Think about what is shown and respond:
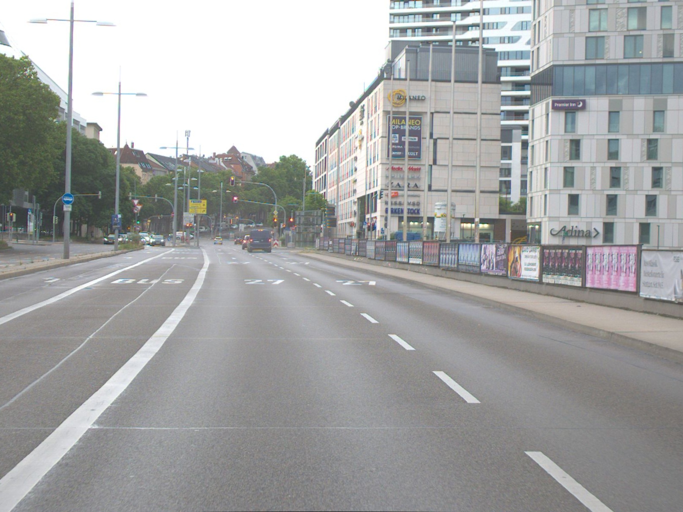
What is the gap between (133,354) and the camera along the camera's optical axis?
58.3 feet

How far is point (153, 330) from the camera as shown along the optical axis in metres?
22.0

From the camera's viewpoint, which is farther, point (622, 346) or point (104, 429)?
point (622, 346)

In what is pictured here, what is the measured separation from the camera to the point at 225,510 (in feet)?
26.5

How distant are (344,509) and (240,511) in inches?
23.7

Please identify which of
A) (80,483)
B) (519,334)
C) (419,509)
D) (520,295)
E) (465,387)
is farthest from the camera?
(520,295)

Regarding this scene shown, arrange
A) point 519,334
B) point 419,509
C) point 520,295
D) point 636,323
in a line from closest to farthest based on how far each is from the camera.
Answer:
point 419,509, point 519,334, point 636,323, point 520,295

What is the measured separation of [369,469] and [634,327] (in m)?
13.3

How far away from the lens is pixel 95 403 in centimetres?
1296

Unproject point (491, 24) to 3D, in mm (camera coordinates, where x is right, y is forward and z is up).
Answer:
(4766, 46393, 7290)

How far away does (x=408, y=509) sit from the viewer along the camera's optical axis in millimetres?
8192

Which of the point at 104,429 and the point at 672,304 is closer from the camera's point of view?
the point at 104,429

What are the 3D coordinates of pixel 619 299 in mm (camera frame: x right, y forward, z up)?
(5618, 29647, -880)

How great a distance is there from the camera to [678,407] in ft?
42.9

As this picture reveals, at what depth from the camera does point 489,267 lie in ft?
143

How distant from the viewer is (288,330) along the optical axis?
73.5ft

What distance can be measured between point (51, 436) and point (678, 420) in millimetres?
5115

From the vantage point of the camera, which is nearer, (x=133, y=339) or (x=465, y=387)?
(x=465, y=387)

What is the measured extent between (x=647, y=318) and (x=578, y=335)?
277 centimetres

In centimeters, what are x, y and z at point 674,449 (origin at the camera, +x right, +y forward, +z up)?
(237, 1046, -137)

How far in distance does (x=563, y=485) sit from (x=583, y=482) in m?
0.13

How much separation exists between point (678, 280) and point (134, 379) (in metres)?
13.3

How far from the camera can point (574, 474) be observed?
9.43 m
